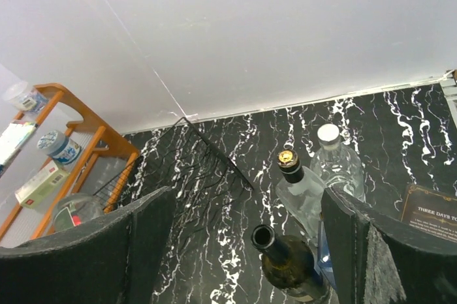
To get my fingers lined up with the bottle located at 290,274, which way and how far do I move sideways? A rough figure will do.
44 mm right
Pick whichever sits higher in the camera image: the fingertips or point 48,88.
point 48,88
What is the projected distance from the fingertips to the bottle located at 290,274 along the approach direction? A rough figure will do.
around 38 mm
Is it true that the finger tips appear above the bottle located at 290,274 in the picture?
yes
